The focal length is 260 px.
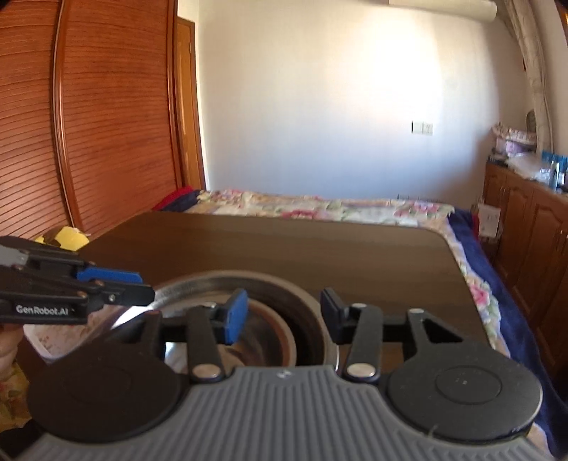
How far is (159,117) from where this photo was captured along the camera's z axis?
1.159 meters

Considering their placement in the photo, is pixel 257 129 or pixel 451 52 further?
pixel 257 129

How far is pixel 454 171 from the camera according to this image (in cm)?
174.9

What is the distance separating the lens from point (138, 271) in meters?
0.341

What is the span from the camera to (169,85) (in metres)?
1.155

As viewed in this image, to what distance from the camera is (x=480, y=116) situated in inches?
58.67

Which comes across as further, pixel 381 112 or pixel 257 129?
pixel 257 129

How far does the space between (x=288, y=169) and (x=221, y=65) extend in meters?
1.182

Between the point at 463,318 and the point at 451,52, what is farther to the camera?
the point at 451,52

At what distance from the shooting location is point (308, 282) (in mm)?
308

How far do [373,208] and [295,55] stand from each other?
1472 mm

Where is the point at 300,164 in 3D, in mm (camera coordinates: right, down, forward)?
(113, -576, 2157)

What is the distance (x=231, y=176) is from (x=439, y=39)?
2.245 m

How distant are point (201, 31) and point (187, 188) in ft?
5.871

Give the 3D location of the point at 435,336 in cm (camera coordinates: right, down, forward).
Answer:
(4.8, 3.4, 7.0)

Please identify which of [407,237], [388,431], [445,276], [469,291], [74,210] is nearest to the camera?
[388,431]

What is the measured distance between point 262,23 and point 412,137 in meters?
1.607

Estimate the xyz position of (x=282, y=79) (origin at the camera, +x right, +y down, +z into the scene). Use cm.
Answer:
(-4.5, -126.9, 191.0)

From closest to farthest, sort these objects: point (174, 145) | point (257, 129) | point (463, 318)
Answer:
point (463, 318) < point (174, 145) < point (257, 129)

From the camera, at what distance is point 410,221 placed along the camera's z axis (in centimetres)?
111.7

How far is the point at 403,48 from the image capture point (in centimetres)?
150.3

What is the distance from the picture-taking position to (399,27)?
1.432m

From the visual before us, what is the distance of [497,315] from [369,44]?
200.0 centimetres
